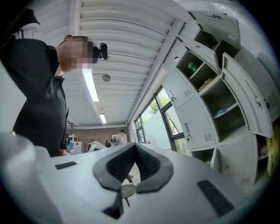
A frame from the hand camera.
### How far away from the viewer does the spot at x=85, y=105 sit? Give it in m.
I'd estimate 2.53 m.

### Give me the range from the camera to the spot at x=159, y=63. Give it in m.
Looks like 1.43 m.

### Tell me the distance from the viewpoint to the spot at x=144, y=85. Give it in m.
I'd say 2.18 m.

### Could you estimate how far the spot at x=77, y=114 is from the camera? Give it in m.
About 3.01 m from the camera.

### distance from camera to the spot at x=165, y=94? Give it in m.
The depth is 1.90 m.

